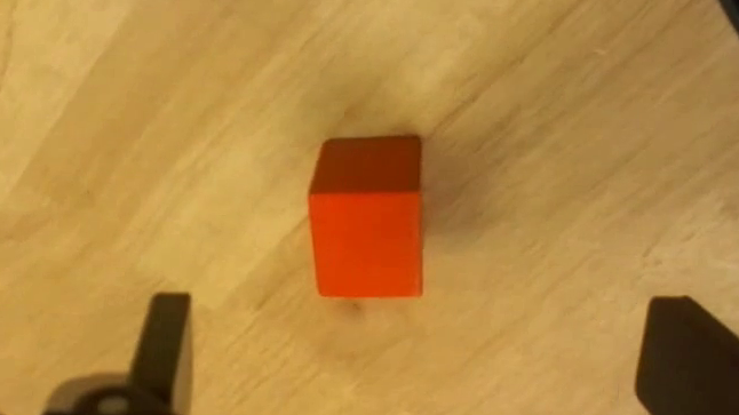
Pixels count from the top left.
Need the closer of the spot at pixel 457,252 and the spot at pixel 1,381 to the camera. the spot at pixel 457,252
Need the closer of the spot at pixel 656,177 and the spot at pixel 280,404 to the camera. the spot at pixel 656,177
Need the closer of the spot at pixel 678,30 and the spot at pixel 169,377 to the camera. the spot at pixel 169,377
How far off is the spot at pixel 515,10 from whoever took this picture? 8.6 inches
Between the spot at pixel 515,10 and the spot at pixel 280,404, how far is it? 6.1 inches
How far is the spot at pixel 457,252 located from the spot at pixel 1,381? 7.0 inches
